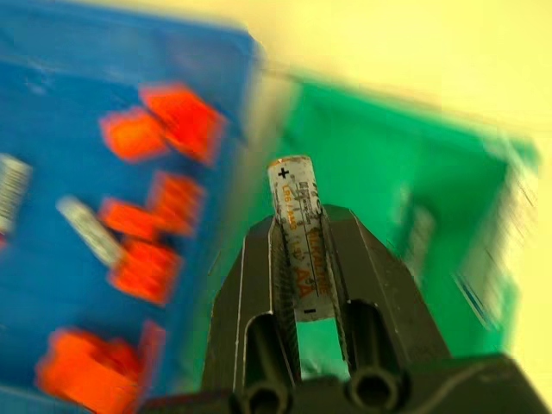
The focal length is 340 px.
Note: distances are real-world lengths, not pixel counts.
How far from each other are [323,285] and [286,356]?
0.097 feet

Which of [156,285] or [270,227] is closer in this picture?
[270,227]

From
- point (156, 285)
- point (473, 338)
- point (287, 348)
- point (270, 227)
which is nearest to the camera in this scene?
point (287, 348)

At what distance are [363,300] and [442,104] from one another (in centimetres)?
24.5

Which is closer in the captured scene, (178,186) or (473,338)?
(473,338)

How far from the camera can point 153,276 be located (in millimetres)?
202

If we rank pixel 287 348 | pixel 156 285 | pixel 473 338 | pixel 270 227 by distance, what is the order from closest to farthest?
pixel 287 348 < pixel 270 227 < pixel 473 338 < pixel 156 285

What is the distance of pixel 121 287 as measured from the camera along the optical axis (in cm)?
20.2

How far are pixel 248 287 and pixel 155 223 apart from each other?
0.157 meters

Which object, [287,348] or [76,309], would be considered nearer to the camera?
[287,348]

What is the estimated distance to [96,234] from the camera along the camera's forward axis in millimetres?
207

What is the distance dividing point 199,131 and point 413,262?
0.157 meters

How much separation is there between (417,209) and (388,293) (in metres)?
0.170

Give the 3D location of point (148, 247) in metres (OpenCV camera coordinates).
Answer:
(-0.074, 0.024, 0.205)

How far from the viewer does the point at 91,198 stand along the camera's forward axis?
21.9 cm

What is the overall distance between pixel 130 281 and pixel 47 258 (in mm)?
57

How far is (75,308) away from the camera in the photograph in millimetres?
202

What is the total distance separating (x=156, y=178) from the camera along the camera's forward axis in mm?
223

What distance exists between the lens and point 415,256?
0.209 metres

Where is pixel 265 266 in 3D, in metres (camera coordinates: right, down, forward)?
(-0.001, 0.012, 0.071)

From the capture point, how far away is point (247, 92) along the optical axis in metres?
0.188

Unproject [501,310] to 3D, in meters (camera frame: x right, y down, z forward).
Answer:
(0.108, 0.048, 0.158)

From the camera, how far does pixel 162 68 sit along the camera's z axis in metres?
0.226
